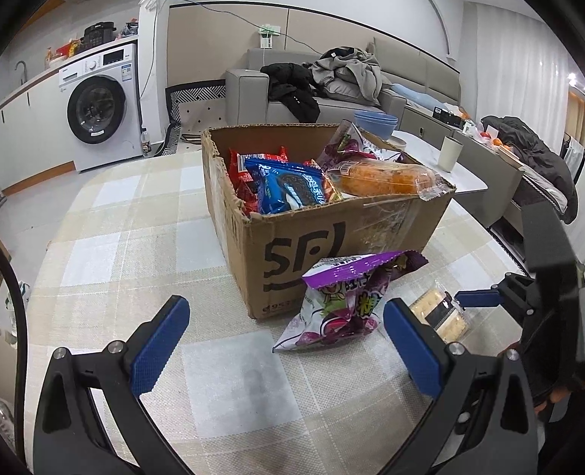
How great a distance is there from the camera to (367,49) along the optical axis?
199.7 cm

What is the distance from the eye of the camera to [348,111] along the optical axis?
1.709 m

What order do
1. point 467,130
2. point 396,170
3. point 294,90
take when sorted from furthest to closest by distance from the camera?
1. point 294,90
2. point 467,130
3. point 396,170

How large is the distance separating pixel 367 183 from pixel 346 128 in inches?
3.04

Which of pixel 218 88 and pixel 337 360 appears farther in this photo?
pixel 218 88

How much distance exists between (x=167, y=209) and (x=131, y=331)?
212mm

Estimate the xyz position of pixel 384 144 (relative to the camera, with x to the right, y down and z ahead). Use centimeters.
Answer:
(13.3, -13.2, 29.6)

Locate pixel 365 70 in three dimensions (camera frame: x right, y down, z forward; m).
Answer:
(0.706, -1.572, 1.706)

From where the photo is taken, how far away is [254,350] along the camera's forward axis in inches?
7.75

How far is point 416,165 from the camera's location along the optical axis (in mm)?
217

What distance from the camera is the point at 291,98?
1468 millimetres

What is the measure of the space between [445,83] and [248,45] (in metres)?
3.006

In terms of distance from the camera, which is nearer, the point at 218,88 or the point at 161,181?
the point at 161,181

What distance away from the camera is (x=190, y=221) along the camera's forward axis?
0.319 meters

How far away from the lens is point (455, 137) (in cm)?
120.2

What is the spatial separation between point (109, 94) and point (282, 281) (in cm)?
205.5

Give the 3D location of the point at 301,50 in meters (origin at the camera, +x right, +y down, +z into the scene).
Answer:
(0.109, -1.931, 1.826)

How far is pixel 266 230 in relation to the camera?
0.453 feet

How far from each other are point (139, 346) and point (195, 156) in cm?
51.8

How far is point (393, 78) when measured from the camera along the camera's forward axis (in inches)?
87.37

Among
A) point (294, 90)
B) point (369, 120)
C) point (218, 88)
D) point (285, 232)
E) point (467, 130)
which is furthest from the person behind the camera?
point (218, 88)

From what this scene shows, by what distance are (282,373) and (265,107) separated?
170.6cm

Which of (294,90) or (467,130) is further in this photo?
(294,90)
